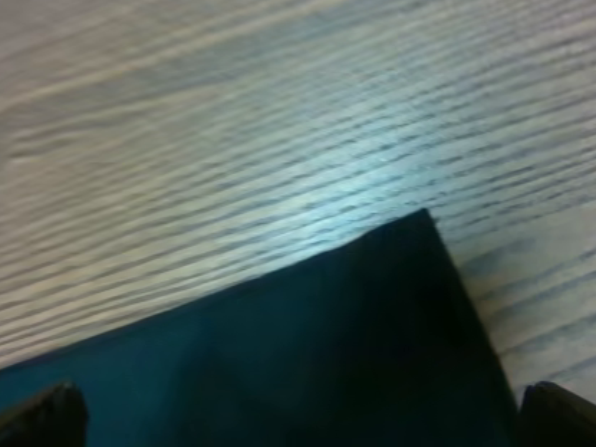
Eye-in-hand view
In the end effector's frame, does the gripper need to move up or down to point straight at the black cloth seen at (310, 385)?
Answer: down
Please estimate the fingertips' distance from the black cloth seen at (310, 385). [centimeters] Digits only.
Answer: 5.3
